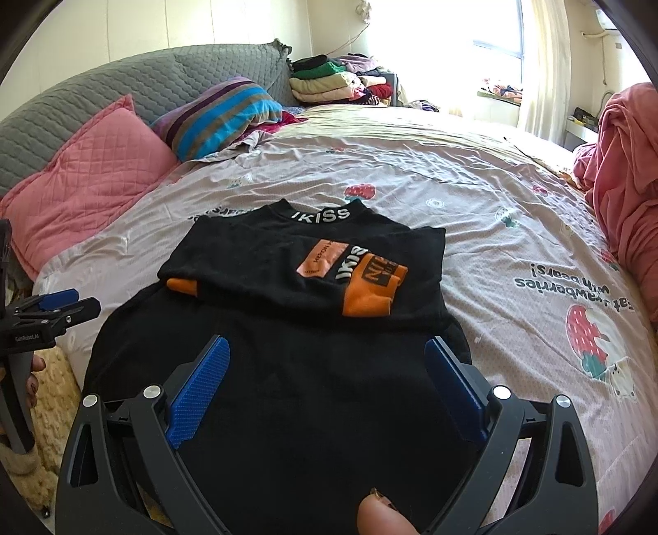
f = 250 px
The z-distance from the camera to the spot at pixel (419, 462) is 13 cm.
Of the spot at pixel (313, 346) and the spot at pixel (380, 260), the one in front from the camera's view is the spot at pixel (313, 346).
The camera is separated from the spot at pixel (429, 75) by 190 cm.
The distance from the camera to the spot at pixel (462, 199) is 43 cm.
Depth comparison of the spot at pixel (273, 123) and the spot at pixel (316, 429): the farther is the spot at pixel (273, 123).
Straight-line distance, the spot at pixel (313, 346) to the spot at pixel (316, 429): 8 cm.
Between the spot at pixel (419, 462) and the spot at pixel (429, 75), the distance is 299 cm.
